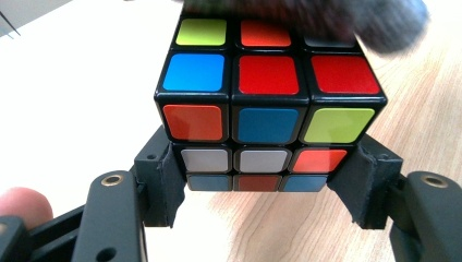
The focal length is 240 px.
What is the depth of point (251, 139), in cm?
7.7
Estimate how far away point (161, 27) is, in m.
0.317
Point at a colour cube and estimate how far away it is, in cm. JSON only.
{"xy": [270, 98], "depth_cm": 6.3}
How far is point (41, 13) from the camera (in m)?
1.232
